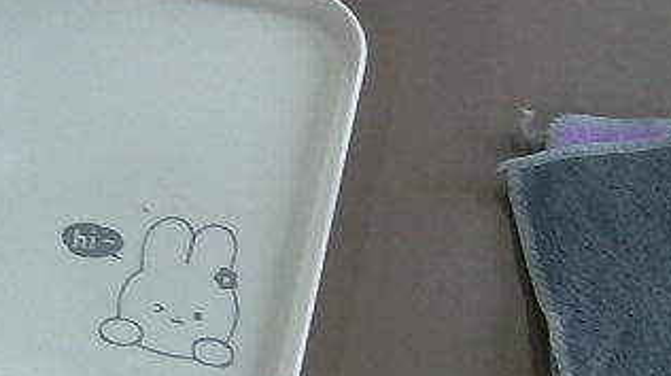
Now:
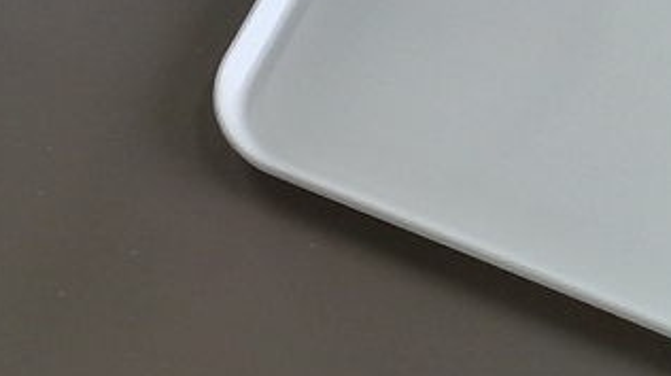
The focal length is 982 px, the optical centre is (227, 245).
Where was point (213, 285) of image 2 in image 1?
out of view
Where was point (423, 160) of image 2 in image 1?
out of view
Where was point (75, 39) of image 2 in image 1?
out of view
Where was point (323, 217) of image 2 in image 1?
out of view
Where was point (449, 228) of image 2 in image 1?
out of view
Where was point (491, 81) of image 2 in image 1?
out of view
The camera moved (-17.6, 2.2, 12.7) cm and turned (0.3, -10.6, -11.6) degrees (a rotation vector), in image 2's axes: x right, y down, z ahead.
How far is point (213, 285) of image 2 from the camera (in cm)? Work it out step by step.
In image 1: out of view, so can't triangulate
Estimated depth ≈ 34.2 cm
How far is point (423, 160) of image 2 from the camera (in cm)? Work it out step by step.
In image 1: out of view, so can't triangulate
Estimated depth ≈ 34.4 cm
